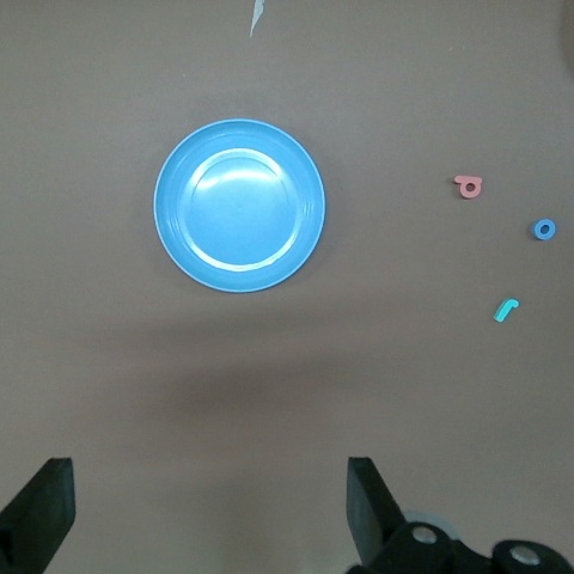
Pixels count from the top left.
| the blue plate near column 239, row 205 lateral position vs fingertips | 0.7 cm to the right |
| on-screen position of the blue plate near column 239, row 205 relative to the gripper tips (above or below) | above |
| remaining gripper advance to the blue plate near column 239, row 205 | 40.0 cm |
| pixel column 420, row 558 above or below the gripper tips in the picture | below |
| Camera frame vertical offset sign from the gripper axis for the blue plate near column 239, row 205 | up |
